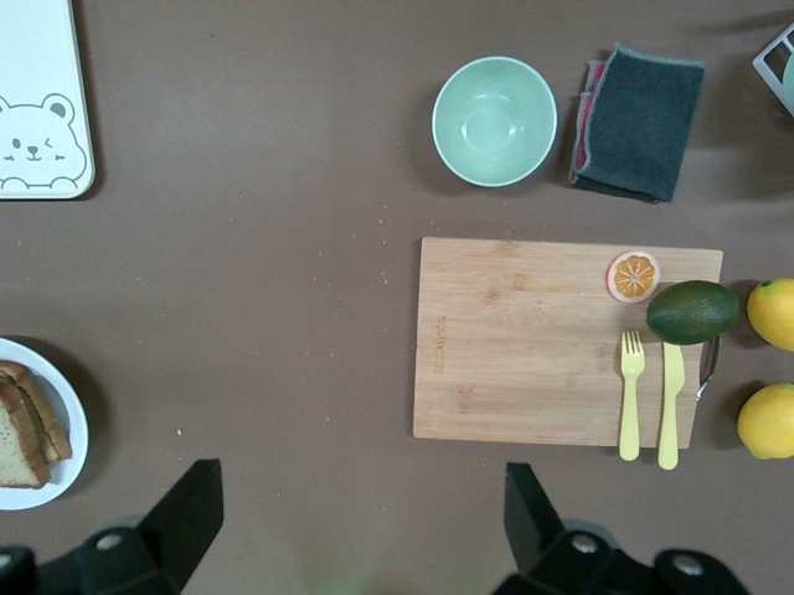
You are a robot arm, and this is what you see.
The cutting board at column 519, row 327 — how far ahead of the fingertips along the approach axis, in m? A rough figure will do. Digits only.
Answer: 0.38
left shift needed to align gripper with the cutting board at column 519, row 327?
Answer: no
